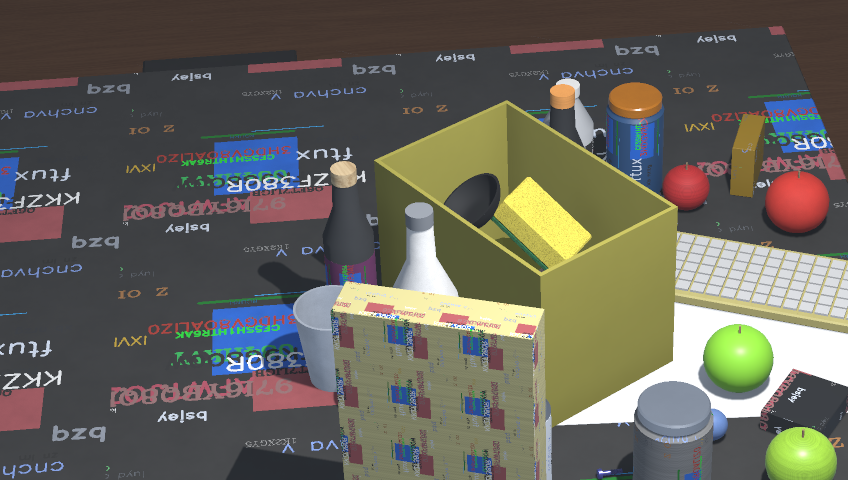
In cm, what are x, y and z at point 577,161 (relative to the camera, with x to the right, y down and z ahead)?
(17.9, -9.2, 254.1)

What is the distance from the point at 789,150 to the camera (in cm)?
290.6

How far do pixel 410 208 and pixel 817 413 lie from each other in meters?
0.521

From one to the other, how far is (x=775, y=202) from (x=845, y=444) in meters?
0.407

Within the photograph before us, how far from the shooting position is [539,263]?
8.248 feet

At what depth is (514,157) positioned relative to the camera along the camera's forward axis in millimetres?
2648

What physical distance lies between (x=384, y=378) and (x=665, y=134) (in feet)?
2.849

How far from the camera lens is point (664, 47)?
3.139 m

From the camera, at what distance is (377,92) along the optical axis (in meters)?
3.070

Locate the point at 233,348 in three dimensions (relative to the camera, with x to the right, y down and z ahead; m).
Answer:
(-0.228, 0.130, 2.605)

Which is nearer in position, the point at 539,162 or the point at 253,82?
the point at 539,162

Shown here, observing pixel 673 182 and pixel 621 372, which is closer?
pixel 621 372

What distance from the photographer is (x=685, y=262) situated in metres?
2.685

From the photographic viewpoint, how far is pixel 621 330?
2.461m

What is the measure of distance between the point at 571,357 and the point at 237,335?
0.439 m

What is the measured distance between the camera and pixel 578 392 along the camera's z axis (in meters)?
2.463

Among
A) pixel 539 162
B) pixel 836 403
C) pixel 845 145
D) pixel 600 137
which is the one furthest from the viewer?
pixel 845 145
